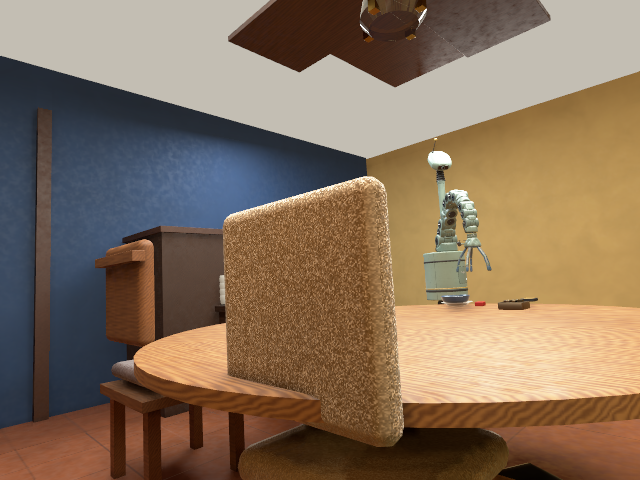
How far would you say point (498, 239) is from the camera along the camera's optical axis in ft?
17.14

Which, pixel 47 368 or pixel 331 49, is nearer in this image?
pixel 331 49

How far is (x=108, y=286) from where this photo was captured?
2197 millimetres

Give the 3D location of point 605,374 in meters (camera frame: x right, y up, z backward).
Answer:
(0.549, -0.258, -0.769)

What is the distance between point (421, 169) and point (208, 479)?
5.08 metres

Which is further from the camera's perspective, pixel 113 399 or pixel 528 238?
pixel 528 238

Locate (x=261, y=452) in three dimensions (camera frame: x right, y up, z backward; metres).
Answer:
(-0.134, -0.487, -0.917)

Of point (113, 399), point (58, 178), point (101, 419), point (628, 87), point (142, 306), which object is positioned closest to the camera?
point (142, 306)

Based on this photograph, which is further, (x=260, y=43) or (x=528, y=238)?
(x=528, y=238)

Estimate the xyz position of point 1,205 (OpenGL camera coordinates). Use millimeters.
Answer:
(-2566, 278, -3223)

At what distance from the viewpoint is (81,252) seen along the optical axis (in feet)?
11.78

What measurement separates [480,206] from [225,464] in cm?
450.0

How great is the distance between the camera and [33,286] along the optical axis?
3.31m

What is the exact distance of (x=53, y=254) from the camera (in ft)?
11.28

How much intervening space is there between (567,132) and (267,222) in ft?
16.54

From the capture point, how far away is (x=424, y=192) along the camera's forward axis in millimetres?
6016

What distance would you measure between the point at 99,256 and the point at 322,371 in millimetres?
3599

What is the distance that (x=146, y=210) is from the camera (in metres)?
4.04

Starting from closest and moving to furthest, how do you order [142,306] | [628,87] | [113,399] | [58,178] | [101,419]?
[142,306]
[113,399]
[101,419]
[58,178]
[628,87]

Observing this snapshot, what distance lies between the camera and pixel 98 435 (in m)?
2.80

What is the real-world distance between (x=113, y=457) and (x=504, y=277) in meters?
4.66

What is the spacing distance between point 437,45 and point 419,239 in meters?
3.94

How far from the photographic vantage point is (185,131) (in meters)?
4.45
